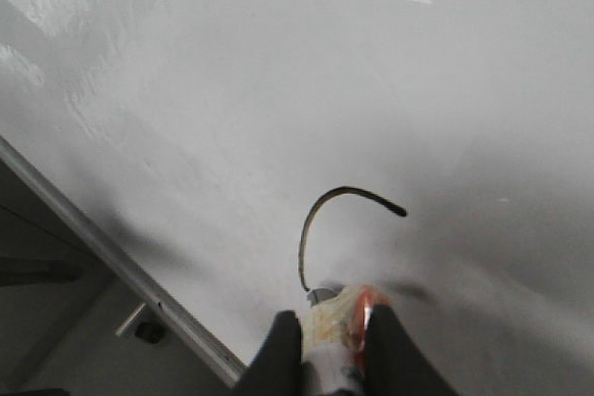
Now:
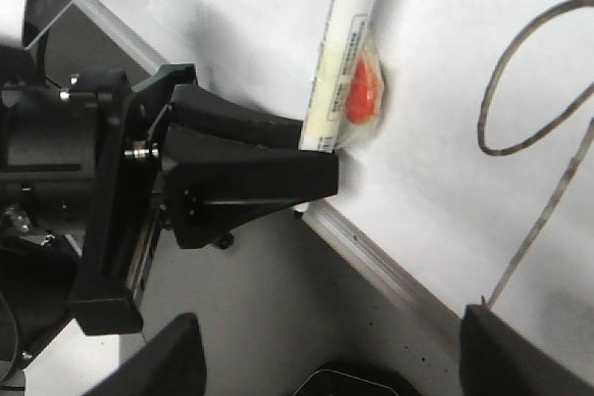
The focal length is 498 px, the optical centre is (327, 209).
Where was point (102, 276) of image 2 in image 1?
moved
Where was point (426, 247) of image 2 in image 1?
hidden
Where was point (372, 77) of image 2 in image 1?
moved
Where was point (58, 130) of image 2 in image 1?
moved
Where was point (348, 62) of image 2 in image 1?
moved
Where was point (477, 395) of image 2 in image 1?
on the gripper
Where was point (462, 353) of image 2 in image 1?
on the gripper
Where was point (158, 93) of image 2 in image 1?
moved
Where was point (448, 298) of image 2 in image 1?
out of view
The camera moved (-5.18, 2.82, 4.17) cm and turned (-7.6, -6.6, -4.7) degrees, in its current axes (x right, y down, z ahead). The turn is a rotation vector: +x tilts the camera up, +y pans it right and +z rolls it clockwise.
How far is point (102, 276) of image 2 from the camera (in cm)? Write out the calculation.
Match in image 1: it moved, so can't triangulate
Depth ≈ 17.1 cm
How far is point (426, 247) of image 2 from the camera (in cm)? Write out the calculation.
Match in image 1: hidden, so can't triangulate
Depth ≈ 22.3 cm
